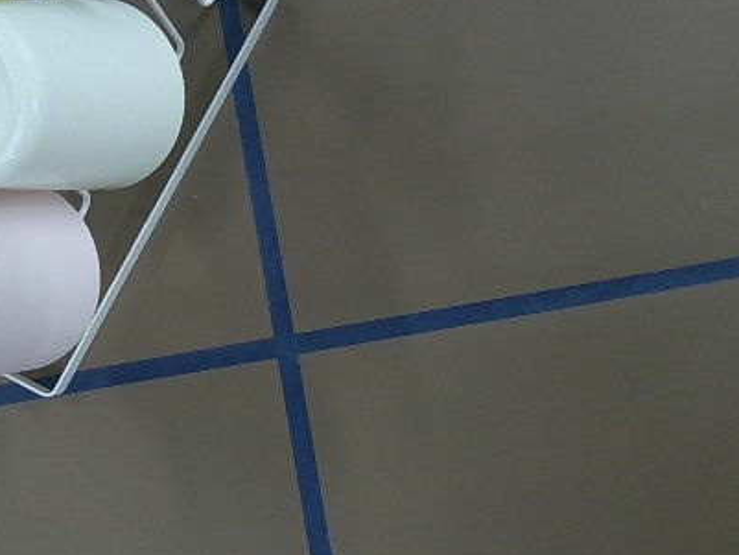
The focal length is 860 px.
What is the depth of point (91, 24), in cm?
29.7
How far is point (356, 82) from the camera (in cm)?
42.3
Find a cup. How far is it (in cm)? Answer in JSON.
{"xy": [21, 93], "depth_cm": 26.3}
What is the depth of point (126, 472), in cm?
40.5
